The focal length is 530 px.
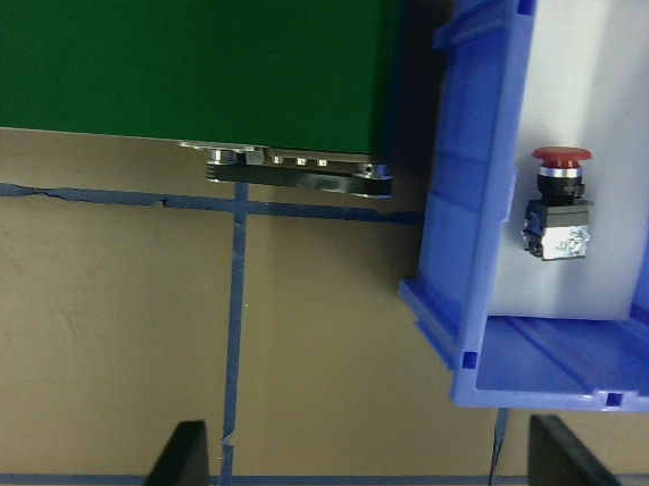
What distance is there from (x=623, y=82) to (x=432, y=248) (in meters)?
0.19

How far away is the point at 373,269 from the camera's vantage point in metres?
0.43

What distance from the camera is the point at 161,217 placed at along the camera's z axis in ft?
1.32

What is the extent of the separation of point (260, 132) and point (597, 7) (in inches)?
10.12

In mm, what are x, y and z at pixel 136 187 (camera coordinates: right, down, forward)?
(-140, -41, 394)

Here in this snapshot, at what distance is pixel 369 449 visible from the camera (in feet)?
1.54

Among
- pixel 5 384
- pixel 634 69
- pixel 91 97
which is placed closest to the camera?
pixel 91 97

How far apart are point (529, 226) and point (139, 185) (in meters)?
0.29

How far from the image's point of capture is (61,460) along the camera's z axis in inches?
17.23

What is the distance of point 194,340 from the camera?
1.400 feet

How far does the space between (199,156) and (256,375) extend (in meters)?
0.18

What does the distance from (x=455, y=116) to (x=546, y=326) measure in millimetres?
181

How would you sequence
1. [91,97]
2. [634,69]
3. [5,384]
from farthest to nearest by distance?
[5,384]
[634,69]
[91,97]

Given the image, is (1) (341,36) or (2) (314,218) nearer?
(1) (341,36)

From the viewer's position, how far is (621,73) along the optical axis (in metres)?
0.39

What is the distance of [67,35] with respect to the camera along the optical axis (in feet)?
1.00

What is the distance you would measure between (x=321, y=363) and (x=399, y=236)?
125 millimetres

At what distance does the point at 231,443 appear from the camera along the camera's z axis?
452 millimetres

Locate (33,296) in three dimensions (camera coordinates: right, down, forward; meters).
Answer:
(-0.222, 0.041, 0.404)

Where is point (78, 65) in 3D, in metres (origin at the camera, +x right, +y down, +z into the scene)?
(-0.143, -0.104, 0.308)

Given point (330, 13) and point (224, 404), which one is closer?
point (330, 13)

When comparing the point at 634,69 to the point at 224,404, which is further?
the point at 224,404

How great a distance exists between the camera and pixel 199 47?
12.33 inches
